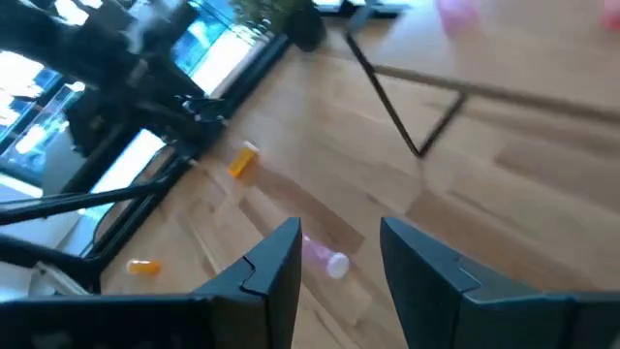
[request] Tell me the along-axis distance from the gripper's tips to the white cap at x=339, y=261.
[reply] Approximately 20.0 centimeters.
